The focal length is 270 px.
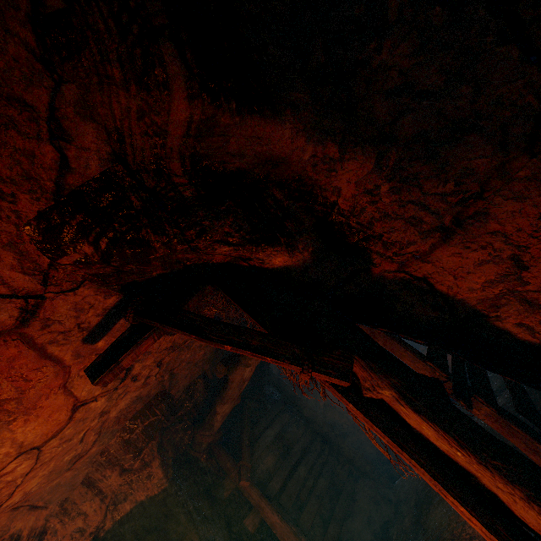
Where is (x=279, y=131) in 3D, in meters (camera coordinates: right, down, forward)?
(0.06, -0.91, 1.78)

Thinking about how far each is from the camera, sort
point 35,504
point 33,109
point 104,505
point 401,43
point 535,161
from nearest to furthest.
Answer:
point 33,109, point 535,161, point 401,43, point 35,504, point 104,505

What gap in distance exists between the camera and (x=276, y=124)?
1.76m

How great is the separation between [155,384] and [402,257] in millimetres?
3883

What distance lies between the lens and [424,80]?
183cm

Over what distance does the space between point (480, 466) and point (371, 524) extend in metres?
6.06

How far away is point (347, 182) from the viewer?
1967 mm

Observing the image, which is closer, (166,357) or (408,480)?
(166,357)

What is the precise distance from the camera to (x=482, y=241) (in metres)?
1.73

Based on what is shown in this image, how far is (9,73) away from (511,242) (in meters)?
2.72

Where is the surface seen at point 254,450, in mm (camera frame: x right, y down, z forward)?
(-344, 3948, 5945)

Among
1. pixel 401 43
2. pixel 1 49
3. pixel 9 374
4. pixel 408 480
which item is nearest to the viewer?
pixel 1 49

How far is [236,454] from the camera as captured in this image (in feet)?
18.9

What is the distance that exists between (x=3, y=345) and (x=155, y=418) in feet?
10.3

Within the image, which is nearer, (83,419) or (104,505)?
(83,419)

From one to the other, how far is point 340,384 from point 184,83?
210cm

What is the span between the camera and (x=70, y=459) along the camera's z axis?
3.38m

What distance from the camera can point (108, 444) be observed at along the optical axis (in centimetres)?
405

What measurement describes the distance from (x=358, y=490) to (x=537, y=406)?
13.6 ft

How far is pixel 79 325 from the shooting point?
7.50ft

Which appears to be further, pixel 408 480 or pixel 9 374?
pixel 408 480

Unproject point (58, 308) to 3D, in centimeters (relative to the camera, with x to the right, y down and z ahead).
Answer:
(-161, 29, 205)

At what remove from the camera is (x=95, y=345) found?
257cm
